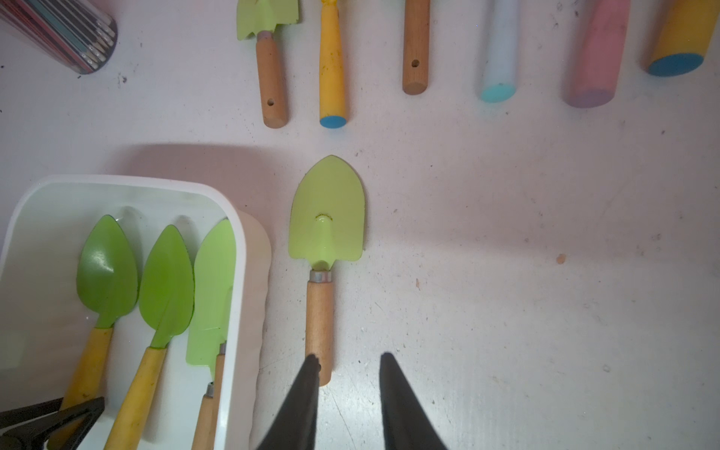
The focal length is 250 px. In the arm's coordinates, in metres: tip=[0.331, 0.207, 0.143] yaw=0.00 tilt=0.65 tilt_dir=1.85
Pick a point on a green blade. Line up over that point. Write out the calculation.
Green blade: pixel (106, 280)
Spot straight below the gripper: (379, 312)
Error right in the image ≈ -0.292 m
Error up in the image ≈ 0.021 m
Image right, in the arm's axes = (cos(yaw), sin(yaw)) = (cos(0.00), sin(0.00)) = (1.000, 0.000)
Image up, in the arm's axes = (-sin(yaw), cos(yaw)) = (0.000, 1.000)
Move = error right * image right + error up * image up = -0.292 * (1.000, 0.000) + 0.021 * (0.000, 1.000) = (-0.292, 0.021) m
New position = tip + move = (0.331, 0.207) + (-0.292, 0.021) = (0.039, 0.228) m
Length of the move = sqrt((-0.292)^2 + 0.021^2) = 0.293 m
Already lined up (within 0.02 m)? 0.293 >= 0.02, so no
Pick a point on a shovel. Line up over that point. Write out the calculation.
Shovel: pixel (328, 202)
Spot straight below the gripper: (379, 312)
Error right in the image ≈ -0.045 m
Error up in the image ≈ 0.090 m
Image right, in the arm's axes = (cos(yaw), sin(yaw)) = (cos(0.00), sin(0.00)) = (1.000, 0.000)
Image up, in the arm's axes = (-sin(yaw), cos(yaw)) = (0.000, 1.000)
Move = error right * image right + error up * image up = -0.045 * (1.000, 0.000) + 0.090 * (0.000, 1.000) = (-0.045, 0.090) m
New position = tip + move = (0.331, 0.207) + (-0.045, 0.090) = (0.286, 0.297) m
Length of the move = sqrt((-0.045)^2 + 0.090^2) = 0.101 m
Already lined up (within 0.02 m)? 0.101 >= 0.02, so no
